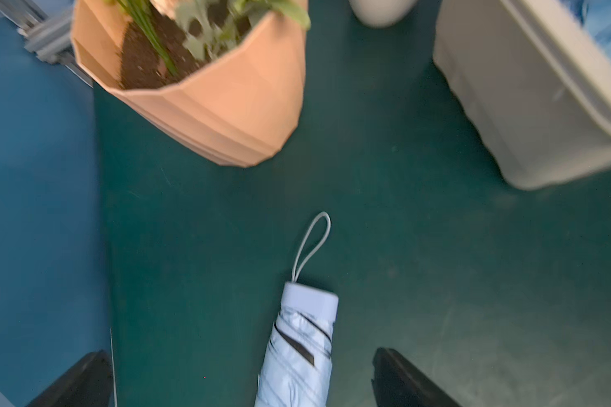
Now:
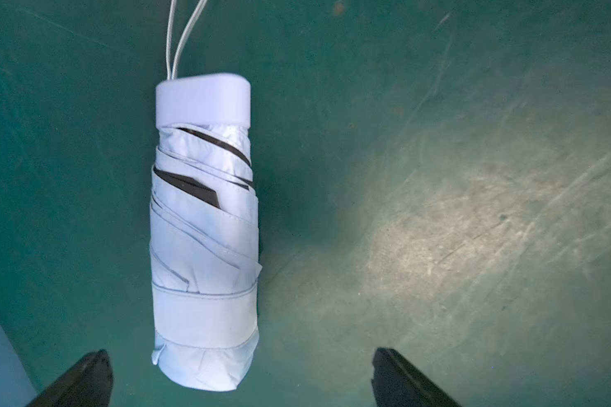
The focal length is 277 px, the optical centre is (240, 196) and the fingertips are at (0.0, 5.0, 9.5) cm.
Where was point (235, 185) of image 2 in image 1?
[324, 355]
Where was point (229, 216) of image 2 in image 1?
[318, 372]
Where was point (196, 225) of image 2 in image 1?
[298, 372]
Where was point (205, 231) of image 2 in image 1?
[303, 378]
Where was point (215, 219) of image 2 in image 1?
[309, 372]
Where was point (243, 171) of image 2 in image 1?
[328, 348]
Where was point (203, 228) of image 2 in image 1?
[302, 376]
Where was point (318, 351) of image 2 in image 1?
out of view
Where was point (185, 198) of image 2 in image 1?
[294, 353]
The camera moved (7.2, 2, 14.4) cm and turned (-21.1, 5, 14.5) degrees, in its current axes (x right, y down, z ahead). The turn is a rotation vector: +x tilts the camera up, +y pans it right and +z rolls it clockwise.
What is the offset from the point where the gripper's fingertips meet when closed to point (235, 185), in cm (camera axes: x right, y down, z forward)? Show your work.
Match in image 1: (324, 355)
Lens distortion: small
Without the rotation = (324, 355) rotated by (21.1, -5, -14.5) degrees = (311, 219)
Parallax in x = 311 - 235 = 76 px
Pixels from centre = 311 - 240 = 71 px
Depth = (focal length × move right - pixels from centre × move ahead) / parallax = (277 × 7.2 - 71 × 14.4) / 76 = (1994.4 - 1022.4) / 76 = 972 / 76 = 12.8 cm
Right of the camera = (x - centre x) × depth / focal length = (235 - 240) × 12.8 / 277 = -0.2 cm
Down from the camera = (y - centre y) × depth / focal length = (185 - 196) × 12.8 / 277 = -0.5 cm
Offset = (right, down, depth) - fingertips = (-0.2, -0.5, 12.8) - (0.0, 5.0, 9.5) = (-0.2, -5.5, 3.3) cm
Between the fingers? no
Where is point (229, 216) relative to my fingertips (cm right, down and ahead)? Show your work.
Match in image 1: (318, 372)
Lens distortion: small
Without the rotation = (318, 372) rotated by (21.1, -5, -14.5) degrees = (308, 233)
Parallax in x = 308 - 229 = 79 px
Pixels from centre = 308 - 240 = 68 px
Depth = (focal length × move right - pixels from centre × move ahead) / parallax = (277 × 7.2 - 68 × 14.4) / 79 = (1994.4 - 979.2) / 79 = 1015.2 / 79 = 12.9 cm
Right of the camera = (x - centre x) × depth / focal length = (229 - 240) × 12.9 / 277 = -0.5 cm
Down from the camera = (y - centre y) × depth / focal length = (216 - 196) × 12.9 / 277 = 0.9 cm
Offset = (right, down, depth) - fingertips = (-0.5, 0.9, 12.9) - (0.0, 5.0, 9.5) = (-0.5, -4.1, 3.4) cm
Between the fingers? no
